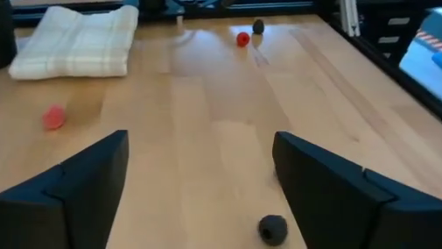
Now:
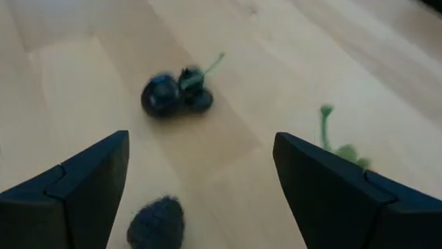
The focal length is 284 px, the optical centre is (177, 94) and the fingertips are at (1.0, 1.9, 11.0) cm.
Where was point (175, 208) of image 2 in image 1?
[282, 221]
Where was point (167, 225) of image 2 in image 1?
[279, 229]
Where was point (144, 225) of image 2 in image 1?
[267, 224]
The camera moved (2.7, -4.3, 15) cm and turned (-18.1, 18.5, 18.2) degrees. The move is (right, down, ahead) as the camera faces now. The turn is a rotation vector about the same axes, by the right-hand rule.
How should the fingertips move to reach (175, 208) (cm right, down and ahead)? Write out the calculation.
Match in image 1: (282, 221)
Lens distortion: small
Corrected for the turn = (282, 221) rotated by (18.1, -18.5, -18.2) degrees = (199, 100)
Disparity in y = 100 - 208 = -108 px
Pixels from centre = 100 - 94 = 6 px
Depth = (focal length * move down - pixels from centre * move ahead) / disparity = (284 * (-4.3) - 6 * 15) / (-108) = (-1221.2 - 90) / (-108) = -1311.2 / (-108) = 12.1 cm
Right of the camera = (x - centre x) * depth / focal length = (175 - 177) * 12.1 / 284 = -0.1 cm
Down from the camera = (y - centre y) * depth / focal length = (208 - 94) * 12.1 / 284 = 4.9 cm
From the fingertips = (right, down, depth) - fingertips = (-0.1, 4.9, 12.1) - (1.0, 1.9, 11.0) = (-1.1, 3.0, 1.1) cm
Would the fingertips close on that exact spot? no
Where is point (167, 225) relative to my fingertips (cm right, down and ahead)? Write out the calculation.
Match in image 1: (279, 229)
Lens distortion: small
Corrected for the turn = (279, 229) rotated by (18.1, -18.5, -18.2) degrees = (198, 107)
Disparity in y = 107 - 225 = -118 px
Pixels from centre = 107 - 94 = 13 px
Depth = (focal length * move down - pixels from centre * move ahead) / disparity = (284 * (-4.3) - 13 * 15) / (-118) = (-1221.2 - 195) / (-118) = -1416.2 / (-118) = 12.0 cm
Right of the camera = (x - centre x) * depth / focal length = (167 - 177) * 12.0 / 284 = -0.4 cm
Down from the camera = (y - centre y) * depth / focal length = (225 - 94) * 12.0 / 284 = 5.5 cm
From the fingertips = (right, down, depth) - fingertips = (-0.4, 5.5, 12.0) - (1.0, 1.9, 11.0) = (-1.4, 3.6, 1.0) cm
Would the fingertips close on that exact spot? no
